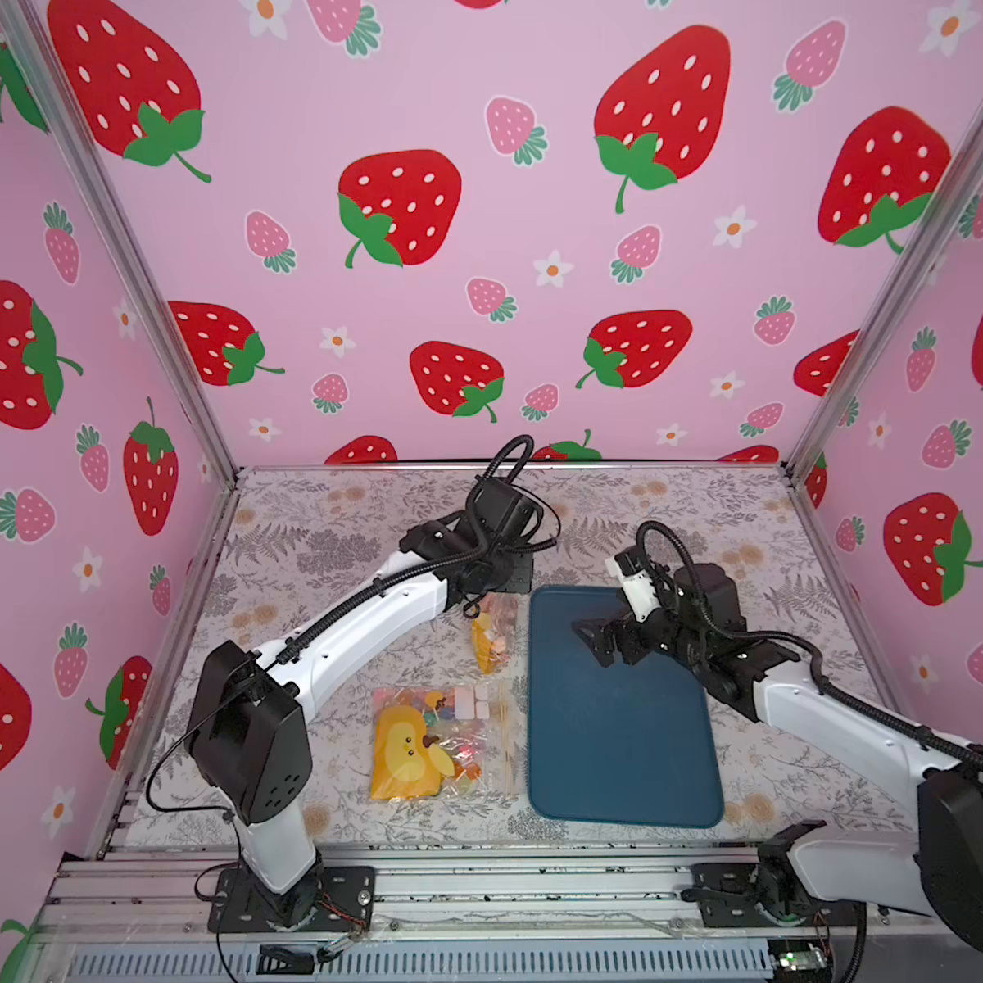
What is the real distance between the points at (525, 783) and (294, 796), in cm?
43.0
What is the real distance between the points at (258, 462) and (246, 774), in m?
0.909
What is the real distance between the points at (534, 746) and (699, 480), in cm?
66.5
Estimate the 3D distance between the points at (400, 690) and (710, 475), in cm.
76.7
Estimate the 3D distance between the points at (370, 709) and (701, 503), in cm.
74.4
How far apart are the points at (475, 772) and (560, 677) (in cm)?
19.7
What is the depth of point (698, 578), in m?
0.649
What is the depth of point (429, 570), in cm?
55.5
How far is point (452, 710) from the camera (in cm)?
90.2
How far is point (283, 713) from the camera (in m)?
0.440
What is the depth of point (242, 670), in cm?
46.5
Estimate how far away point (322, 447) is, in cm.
125.3
